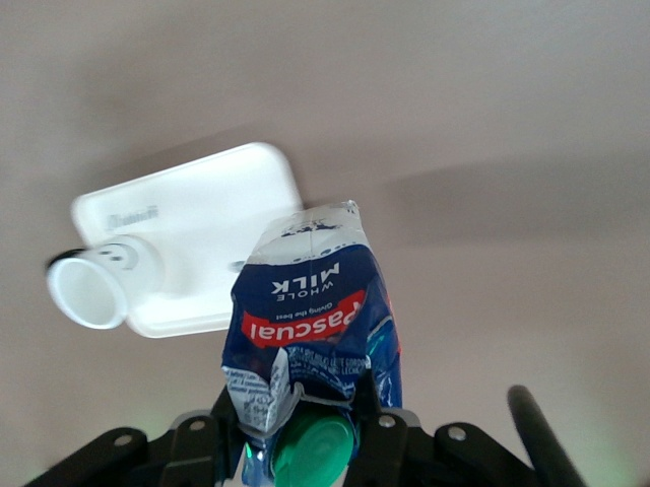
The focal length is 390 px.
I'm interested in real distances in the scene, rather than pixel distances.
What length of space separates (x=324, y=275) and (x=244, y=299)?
33 mm

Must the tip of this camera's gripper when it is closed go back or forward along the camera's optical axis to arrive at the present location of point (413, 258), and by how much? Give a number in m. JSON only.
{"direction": "forward", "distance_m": 0.275}

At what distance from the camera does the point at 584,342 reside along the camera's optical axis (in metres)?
0.433

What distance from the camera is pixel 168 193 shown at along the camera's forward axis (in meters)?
0.458

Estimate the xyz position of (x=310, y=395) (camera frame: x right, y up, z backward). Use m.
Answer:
(-0.006, -0.051, -0.134)

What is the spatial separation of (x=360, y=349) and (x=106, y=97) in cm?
45.3

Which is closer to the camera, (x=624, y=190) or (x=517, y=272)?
(x=624, y=190)

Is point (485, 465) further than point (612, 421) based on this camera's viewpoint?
No

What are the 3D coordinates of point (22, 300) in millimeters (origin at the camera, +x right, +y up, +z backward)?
(-475, -87, -607)

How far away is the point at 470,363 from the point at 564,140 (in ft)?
0.894

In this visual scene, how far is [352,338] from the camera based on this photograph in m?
0.131

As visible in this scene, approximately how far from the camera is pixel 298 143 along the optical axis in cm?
41.4

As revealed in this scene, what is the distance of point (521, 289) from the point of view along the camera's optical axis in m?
0.425

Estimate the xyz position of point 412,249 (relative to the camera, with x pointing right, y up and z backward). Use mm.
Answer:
(94, -4, -434)

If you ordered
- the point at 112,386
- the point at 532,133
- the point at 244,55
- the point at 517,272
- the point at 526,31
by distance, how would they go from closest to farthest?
the point at 526,31, the point at 532,133, the point at 244,55, the point at 517,272, the point at 112,386

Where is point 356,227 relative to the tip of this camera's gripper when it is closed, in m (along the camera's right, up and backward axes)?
(0.026, 0.069, -0.039)

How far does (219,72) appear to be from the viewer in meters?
0.403

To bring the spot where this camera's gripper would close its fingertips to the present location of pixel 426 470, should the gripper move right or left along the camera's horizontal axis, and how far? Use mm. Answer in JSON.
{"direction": "right", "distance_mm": 37}

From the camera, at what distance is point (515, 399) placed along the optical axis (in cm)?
11.5

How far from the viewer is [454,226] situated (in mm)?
414

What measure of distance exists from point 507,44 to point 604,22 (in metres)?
0.073

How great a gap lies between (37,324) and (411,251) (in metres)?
0.602

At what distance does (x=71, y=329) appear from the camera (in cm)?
61.0

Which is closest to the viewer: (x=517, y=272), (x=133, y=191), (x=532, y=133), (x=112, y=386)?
(x=532, y=133)

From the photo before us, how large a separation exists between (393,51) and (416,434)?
0.340 meters

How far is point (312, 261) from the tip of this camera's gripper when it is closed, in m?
0.053

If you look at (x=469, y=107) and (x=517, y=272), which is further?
(x=517, y=272)
